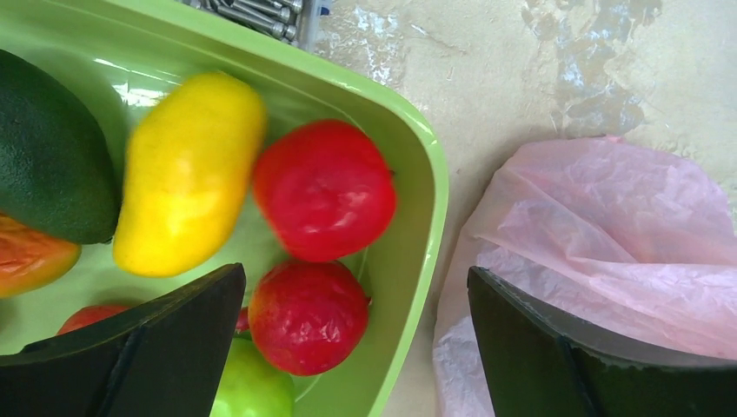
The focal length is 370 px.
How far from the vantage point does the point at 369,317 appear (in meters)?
0.254

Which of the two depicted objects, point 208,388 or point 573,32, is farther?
point 573,32

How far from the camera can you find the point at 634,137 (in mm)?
325

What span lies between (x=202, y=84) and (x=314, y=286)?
0.400 ft

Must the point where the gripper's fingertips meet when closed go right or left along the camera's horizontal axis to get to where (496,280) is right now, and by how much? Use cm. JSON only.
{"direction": "right", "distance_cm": 4.9}

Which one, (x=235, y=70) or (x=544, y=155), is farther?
(x=544, y=155)

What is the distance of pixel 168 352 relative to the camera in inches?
3.62

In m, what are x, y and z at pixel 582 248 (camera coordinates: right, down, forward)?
(0.125, 0.022, 0.222)

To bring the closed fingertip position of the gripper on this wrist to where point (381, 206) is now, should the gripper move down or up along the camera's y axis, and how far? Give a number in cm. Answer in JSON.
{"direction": "up", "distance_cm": 2.7}

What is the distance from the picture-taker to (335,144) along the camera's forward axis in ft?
0.590

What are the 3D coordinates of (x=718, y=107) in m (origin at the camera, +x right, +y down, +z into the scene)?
(0.317, -0.096, 0.340)

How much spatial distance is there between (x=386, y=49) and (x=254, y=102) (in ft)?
0.319

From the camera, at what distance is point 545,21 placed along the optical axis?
0.265 meters

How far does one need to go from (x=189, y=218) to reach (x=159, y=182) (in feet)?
0.073

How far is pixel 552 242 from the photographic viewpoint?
231mm

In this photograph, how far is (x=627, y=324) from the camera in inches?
9.02

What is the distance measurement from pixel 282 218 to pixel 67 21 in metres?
0.135

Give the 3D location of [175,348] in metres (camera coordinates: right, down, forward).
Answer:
(-0.051, 0.035, 0.096)

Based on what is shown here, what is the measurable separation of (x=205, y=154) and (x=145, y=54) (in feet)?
0.225

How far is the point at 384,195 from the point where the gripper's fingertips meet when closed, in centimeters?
5.2

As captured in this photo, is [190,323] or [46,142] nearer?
[190,323]

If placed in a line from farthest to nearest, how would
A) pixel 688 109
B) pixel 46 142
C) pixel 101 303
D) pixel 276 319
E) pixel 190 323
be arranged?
pixel 688 109 → pixel 101 303 → pixel 276 319 → pixel 46 142 → pixel 190 323

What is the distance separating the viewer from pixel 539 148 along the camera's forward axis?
267 mm

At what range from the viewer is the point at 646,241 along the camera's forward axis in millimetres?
227

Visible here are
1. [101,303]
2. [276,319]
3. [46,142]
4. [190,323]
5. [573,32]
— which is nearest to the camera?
[190,323]

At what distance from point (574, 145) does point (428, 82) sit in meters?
0.108

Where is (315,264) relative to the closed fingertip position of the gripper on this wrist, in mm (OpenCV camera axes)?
(-27, 7, 75)
